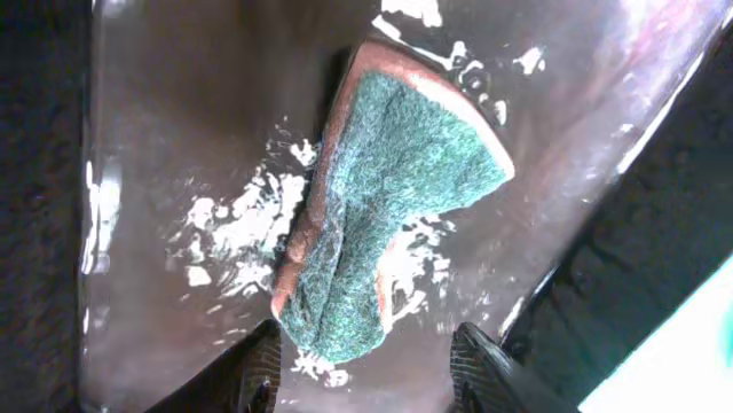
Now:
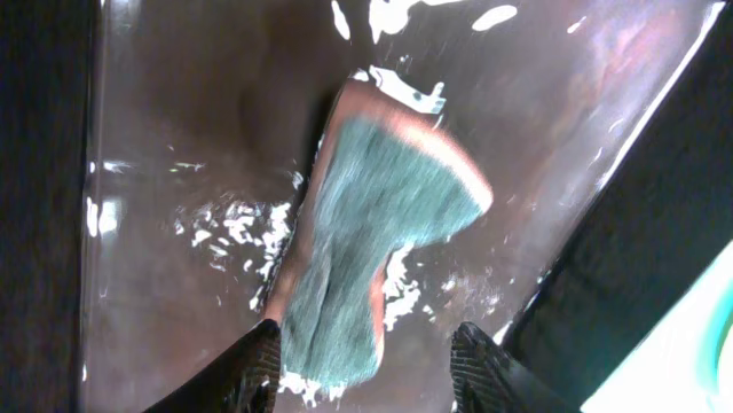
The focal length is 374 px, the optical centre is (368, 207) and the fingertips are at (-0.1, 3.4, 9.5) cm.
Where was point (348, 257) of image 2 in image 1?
[363, 223]
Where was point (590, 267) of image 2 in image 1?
[611, 244]
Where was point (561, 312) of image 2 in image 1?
[579, 288]
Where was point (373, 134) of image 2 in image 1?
[394, 91]
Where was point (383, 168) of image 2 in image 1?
[403, 128]
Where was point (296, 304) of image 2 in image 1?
[306, 275]
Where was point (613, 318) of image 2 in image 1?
[635, 292]
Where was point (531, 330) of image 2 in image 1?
[547, 305]
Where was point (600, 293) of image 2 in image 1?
[622, 268]
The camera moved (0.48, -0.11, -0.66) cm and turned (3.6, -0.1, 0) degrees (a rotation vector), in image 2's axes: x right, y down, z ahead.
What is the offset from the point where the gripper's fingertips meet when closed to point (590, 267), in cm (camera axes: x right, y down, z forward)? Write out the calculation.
Same point in image 1: (611, 244)
Lens distortion: small
Without the rotation = (611, 244) rotated by (-3.6, 0.1, 0) degrees = (614, 268)
Parallax in x = 614 - 590 = 24 px
Pixels from centre = 614 - 368 = 246 px
Depth = (focal length * move right - pixels from centre * move ahead) / parallax = (374 * 0.48 - 246 * (-0.66)) / 24 = (179.52 - (-162.36)) / 24 = 341.88 / 24 = 14.2 cm
Right of the camera = (x - centre x) * depth / focal length = (590 - 368) * 14.2 / 374 = 8.4 cm
Down from the camera = (y - centre y) * depth / focal length = (267 - 207) * 14.2 / 374 = 2.3 cm
From the fingertips = (right, down, depth) - fingertips = (8.4, 2.3, 14.2) - (-0.1, 3.4, 9.5) = (8.5, -1.1, 4.7) cm
Is that point where the fingertips would close? no
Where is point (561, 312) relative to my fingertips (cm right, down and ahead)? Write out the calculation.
Same point in image 1: (579, 288)
Lens distortion: small
Without the rotation = (579, 288) rotated by (-3.6, 0.1, 0) degrees = (583, 313)
Parallax in x = 583 - 561 = 22 px
Pixels from centre = 583 - 368 = 215 px
Depth = (focal length * move right - pixels from centre * move ahead) / parallax = (374 * 0.48 - 215 * (-0.66)) / 22 = (179.52 - (-141.9)) / 22 = 321.42 / 22 = 14.6 cm
Right of the camera = (x - centre x) * depth / focal length = (561 - 368) * 14.6 / 374 = 7.5 cm
Down from the camera = (y - centre y) * depth / focal length = (312 - 207) * 14.6 / 374 = 4.1 cm
From the fingertips = (right, down, depth) - fingertips = (7.5, 4.1, 14.6) - (-0.1, 3.4, 9.5) = (7.6, 0.7, 5.1) cm
Is that point where the fingertips would close? no
